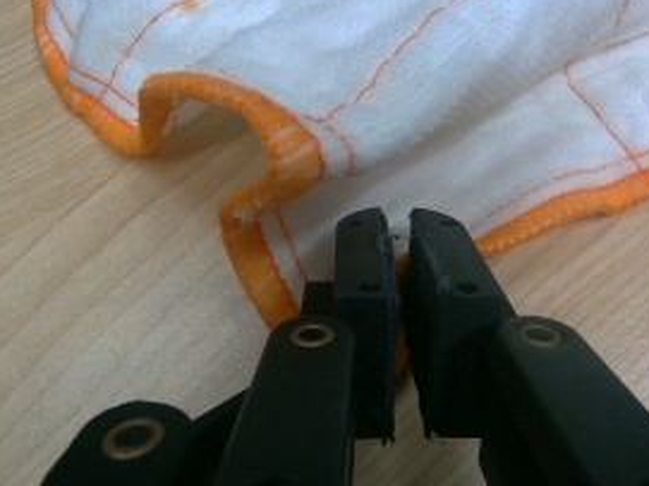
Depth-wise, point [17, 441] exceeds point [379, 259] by 2.7 centimetres.
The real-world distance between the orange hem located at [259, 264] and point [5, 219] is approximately 7.4 centimetres.
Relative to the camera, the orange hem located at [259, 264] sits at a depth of 10.0 centimetres.
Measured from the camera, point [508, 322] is 7.3 centimetres away.
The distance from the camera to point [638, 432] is 5.2 centimetres.
